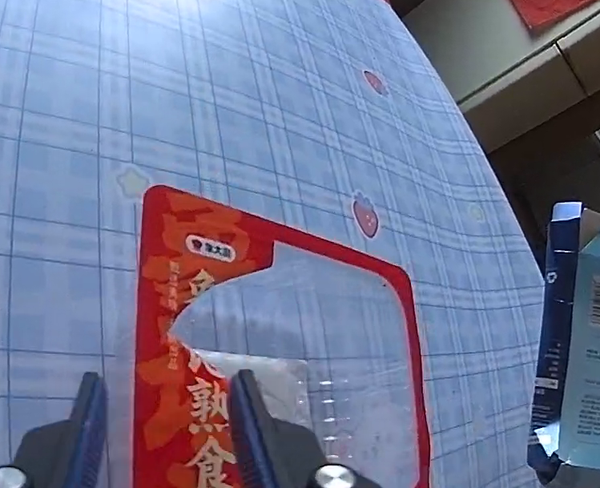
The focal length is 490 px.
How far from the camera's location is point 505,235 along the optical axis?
1.447 feet

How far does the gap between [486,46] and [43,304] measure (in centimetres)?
169.9

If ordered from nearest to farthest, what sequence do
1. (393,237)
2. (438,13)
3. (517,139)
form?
(393,237)
(438,13)
(517,139)

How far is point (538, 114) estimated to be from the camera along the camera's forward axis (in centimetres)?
173.7

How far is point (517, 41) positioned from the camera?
56.36 inches

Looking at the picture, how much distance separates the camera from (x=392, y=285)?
29.7 cm

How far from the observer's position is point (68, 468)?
0.069 meters

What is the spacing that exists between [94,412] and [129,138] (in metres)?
0.148

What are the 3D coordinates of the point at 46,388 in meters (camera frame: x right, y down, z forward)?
(-0.083, 0.049, 0.143)

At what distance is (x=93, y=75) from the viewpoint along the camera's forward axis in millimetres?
207

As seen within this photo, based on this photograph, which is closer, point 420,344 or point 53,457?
point 53,457

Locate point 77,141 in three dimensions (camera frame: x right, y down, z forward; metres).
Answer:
(-0.091, -0.044, 0.188)

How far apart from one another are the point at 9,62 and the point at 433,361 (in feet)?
0.980

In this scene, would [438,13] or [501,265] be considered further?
[438,13]

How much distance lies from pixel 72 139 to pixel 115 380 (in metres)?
0.101

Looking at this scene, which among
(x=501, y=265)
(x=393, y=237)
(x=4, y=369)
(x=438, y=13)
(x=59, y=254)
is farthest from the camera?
(x=438, y=13)

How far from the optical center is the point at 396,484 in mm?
238

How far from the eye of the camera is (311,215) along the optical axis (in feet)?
0.907

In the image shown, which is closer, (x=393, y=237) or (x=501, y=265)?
(x=393, y=237)

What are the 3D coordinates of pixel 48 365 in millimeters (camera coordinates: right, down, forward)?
(-83, 41, 147)

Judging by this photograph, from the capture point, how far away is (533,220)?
3.253 metres

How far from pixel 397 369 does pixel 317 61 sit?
0.748ft

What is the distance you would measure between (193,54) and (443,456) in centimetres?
28.8
